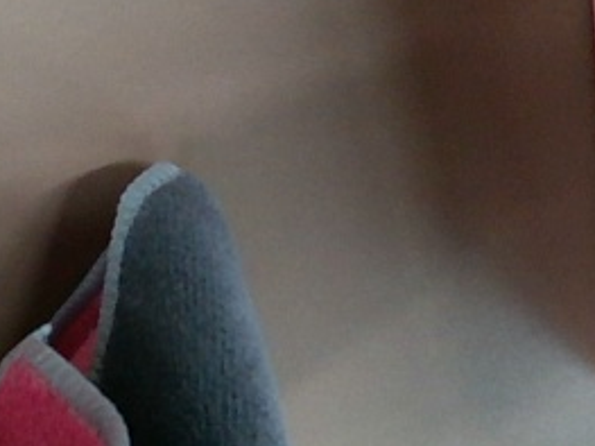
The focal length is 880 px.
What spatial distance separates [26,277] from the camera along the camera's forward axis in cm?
23.0

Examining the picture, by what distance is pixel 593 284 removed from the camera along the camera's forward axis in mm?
302

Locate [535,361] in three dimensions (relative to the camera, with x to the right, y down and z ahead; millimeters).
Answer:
(80, 47, 310)

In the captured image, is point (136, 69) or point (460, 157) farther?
point (460, 157)

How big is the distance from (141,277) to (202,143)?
0.04m

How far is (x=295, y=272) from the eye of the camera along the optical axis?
0.26 meters

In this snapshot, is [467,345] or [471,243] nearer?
[471,243]

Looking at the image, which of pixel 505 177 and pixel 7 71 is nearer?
pixel 7 71

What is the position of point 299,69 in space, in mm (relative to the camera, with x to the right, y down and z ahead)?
(0, -40, 230)

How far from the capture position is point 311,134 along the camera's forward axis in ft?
0.79

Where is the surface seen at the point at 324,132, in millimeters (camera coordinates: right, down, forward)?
(7, -24, 241)

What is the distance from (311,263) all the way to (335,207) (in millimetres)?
19

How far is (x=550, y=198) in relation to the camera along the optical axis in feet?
0.91

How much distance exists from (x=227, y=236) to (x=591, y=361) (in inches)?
5.94

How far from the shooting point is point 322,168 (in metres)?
0.25

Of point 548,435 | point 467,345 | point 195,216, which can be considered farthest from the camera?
point 548,435

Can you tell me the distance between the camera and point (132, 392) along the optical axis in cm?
19.3

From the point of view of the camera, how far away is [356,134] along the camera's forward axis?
0.24 m

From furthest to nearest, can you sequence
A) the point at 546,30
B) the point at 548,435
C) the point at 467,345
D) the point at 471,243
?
the point at 548,435 > the point at 467,345 > the point at 471,243 > the point at 546,30

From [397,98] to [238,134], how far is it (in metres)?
0.04

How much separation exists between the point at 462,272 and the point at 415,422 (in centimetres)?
5.9

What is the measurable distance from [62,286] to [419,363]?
12.3cm

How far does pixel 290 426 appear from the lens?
28.9 cm
